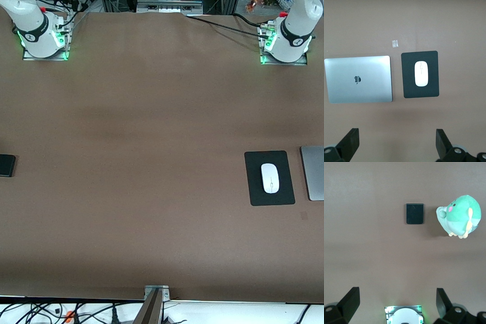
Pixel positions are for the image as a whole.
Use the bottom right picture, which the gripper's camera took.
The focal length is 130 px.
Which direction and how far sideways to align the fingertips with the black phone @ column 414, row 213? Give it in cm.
right: 4.3
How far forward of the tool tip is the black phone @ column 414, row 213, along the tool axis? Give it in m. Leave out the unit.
0.406
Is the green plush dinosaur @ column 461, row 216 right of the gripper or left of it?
right
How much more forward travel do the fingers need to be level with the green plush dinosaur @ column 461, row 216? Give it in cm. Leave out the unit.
23.8
